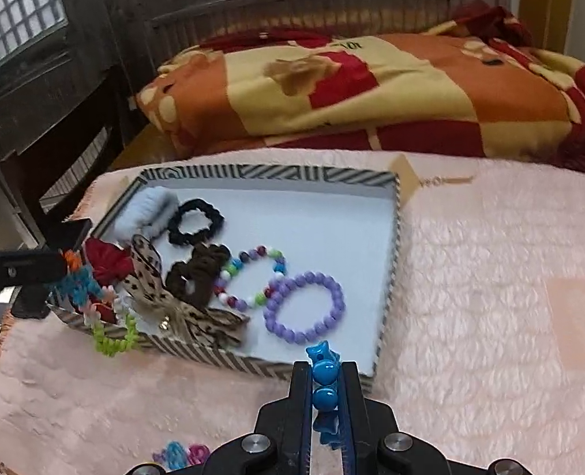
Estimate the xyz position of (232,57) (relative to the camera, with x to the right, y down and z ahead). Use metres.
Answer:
(-0.096, -0.281, 0.499)

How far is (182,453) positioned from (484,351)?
0.25 meters

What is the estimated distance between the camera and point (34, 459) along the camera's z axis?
0.21 meters

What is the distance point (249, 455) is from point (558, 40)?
2.593 feet

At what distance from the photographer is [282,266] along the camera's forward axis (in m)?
0.32

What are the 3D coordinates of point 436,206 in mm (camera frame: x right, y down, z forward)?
(155, -37, 365)

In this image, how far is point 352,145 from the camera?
43.2cm

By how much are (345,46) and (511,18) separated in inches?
12.38

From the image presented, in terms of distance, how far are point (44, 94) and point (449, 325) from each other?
1032mm

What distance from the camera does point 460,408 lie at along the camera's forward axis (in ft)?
0.70

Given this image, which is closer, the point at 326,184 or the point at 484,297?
the point at 484,297

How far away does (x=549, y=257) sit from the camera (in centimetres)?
29.5

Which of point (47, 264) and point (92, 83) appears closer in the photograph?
point (47, 264)

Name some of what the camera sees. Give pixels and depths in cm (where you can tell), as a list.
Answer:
- mixed-colour bracelet (253, 278)
- folded orange blanket (371, 93): 39.2 cm
- purple bracelet (305, 306)
- blue bead bracelet (325, 387)
- black scrunchie (195, 223): 39.6 cm
- pink cloth (516, 335): 24.4 cm

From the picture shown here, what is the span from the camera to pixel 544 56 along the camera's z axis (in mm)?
433

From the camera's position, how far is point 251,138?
0.46 metres

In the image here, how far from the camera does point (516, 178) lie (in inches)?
14.11

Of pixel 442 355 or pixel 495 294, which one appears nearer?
pixel 442 355
